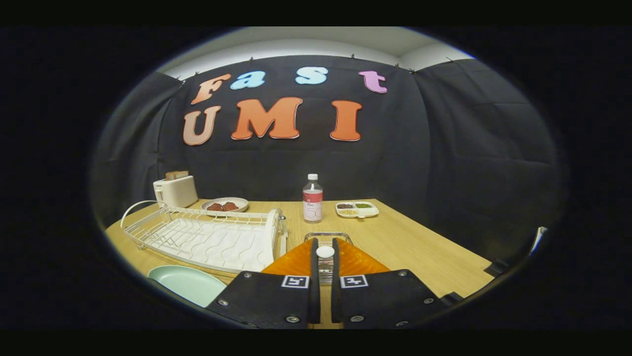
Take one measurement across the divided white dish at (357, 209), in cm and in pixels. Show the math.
True size ≈ 15.8 cm
Edges: (335, 209), (378, 209)
Size in pixels = 378 - 335 = 43 px
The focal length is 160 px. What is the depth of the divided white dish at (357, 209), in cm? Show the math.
Distance = focal length × true size / size in pixels = 160 × 15.8 / 43 = 58.8 cm
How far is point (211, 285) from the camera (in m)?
0.167
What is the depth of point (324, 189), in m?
0.754
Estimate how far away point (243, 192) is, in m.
0.723
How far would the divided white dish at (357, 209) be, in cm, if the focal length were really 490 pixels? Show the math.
Distance = focal length × true size / size in pixels = 490 × 15.8 / 43 = 180.0 cm
